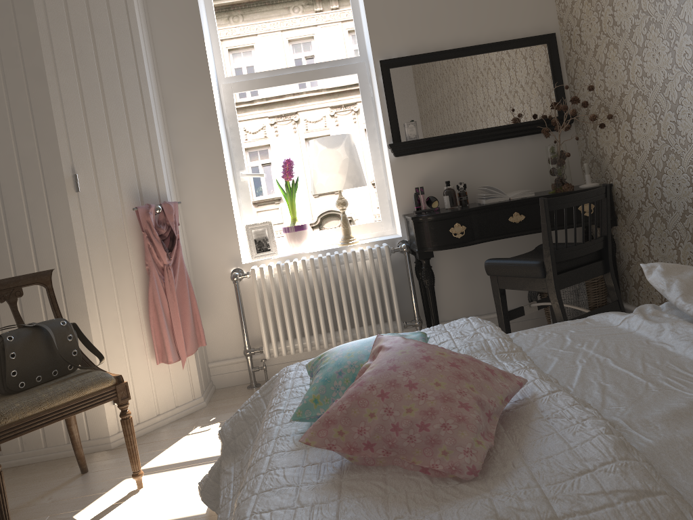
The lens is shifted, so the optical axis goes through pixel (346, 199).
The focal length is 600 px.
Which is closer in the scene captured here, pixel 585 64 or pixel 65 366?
pixel 65 366

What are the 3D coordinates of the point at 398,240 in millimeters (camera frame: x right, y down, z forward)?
(309, 241, 3523)

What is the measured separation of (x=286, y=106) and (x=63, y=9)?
1.35 meters

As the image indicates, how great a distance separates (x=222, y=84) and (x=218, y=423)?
6.50 ft

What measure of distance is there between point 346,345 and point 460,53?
2.43m

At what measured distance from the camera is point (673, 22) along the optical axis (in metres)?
2.47

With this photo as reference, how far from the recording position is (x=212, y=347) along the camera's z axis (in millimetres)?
3489

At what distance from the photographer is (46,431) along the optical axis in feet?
9.24

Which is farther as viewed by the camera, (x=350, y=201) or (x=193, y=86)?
(x=350, y=201)

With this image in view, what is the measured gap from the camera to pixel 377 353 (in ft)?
4.49

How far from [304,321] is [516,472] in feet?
7.90

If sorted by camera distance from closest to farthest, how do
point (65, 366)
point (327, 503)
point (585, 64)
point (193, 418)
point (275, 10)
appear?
point (327, 503) → point (65, 366) → point (193, 418) → point (585, 64) → point (275, 10)

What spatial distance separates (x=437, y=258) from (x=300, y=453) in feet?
7.83

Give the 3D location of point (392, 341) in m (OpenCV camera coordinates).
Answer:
(0.10, 0.32, 1.35)

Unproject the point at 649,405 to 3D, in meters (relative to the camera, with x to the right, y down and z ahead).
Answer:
(0.63, 0.43, 1.24)

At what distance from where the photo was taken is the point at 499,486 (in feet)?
3.17

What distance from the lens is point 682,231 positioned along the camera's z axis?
8.69 ft

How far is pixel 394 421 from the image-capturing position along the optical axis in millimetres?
1115

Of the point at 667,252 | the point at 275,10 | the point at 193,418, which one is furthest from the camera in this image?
the point at 275,10

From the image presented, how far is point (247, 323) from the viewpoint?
349cm

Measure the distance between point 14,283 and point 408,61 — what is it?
2330 millimetres

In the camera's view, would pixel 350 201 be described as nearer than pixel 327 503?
No

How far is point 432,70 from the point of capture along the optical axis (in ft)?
11.5
